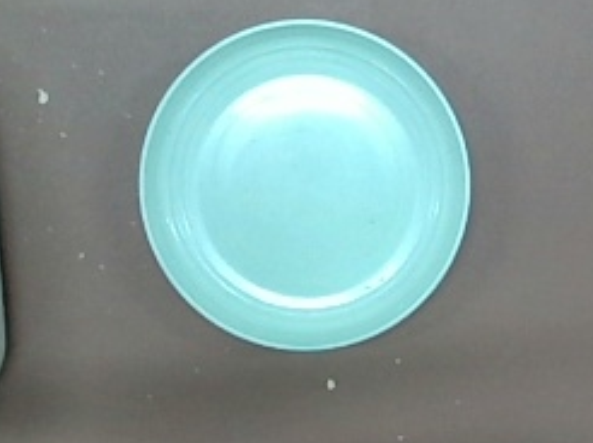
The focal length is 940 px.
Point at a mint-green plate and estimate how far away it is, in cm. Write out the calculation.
Pixel: (304, 157)
Endpoints: (304, 20), (304, 350)
Size in the image = 350 − 20 = 330 px
Real size ≈ 20.0 cm
Distance = focal length × real size ÷ size in the image = 940 × 20.0 ÷ 330 = 57.0 cm
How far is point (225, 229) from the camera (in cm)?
58.3
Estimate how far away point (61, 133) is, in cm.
57.9
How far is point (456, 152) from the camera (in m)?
0.565
